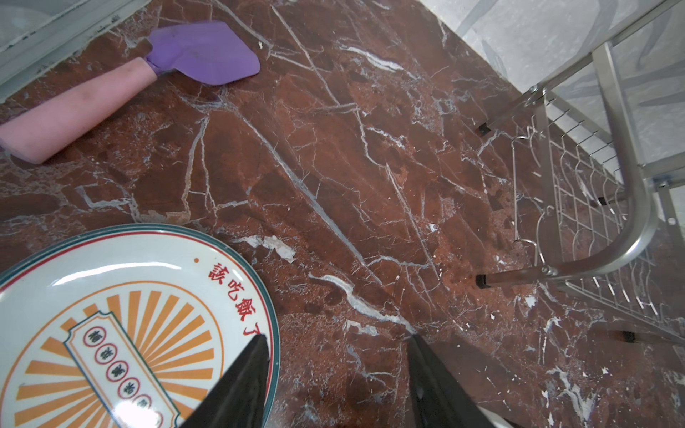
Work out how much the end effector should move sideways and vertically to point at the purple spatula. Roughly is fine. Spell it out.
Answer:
Left one hundred twenty-four millimetres, up one hundred thirteen millimetres.
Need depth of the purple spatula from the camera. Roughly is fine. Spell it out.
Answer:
Two hundred twenty-one millimetres.
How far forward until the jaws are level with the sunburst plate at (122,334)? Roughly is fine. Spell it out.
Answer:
Fifty millimetres.
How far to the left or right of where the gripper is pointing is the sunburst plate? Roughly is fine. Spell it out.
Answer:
Left one hundred forty-five millimetres.
